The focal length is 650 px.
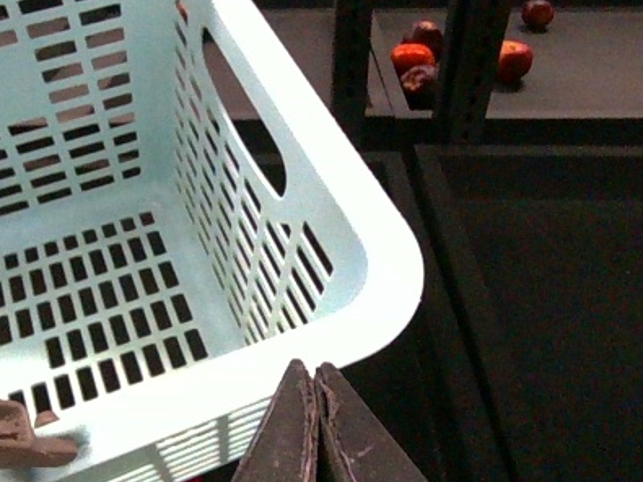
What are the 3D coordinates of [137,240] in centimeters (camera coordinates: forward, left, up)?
(44.7, 13.0, 0.0)

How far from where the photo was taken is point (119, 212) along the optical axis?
45.7cm

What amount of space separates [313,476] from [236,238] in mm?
277

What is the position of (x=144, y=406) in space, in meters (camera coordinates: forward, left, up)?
(0.174, 0.049, -0.046)

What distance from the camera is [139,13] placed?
37.1 cm

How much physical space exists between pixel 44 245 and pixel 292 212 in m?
0.246

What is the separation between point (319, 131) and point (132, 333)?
0.210 meters

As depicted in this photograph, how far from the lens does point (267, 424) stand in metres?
0.082

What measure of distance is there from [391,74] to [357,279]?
0.896 m

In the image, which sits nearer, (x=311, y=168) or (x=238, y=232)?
(x=311, y=168)

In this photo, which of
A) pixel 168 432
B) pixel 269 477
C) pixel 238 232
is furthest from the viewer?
pixel 238 232

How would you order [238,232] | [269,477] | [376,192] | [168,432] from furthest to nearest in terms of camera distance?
1. [238,232]
2. [376,192]
3. [168,432]
4. [269,477]

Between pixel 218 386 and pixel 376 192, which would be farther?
pixel 376 192

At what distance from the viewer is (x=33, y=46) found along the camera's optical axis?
0.359 metres

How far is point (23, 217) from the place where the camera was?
43.5cm

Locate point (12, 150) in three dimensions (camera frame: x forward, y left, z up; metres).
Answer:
(0.397, 0.198, 0.058)

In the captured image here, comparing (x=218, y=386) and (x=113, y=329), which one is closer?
(x=218, y=386)

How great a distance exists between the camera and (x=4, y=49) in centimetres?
35.4

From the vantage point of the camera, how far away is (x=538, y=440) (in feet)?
1.748

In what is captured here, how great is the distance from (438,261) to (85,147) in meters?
0.422

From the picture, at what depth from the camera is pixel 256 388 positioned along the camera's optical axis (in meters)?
0.181

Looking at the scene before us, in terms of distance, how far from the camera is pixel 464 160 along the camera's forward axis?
34.02 inches

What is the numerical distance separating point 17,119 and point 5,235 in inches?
3.61
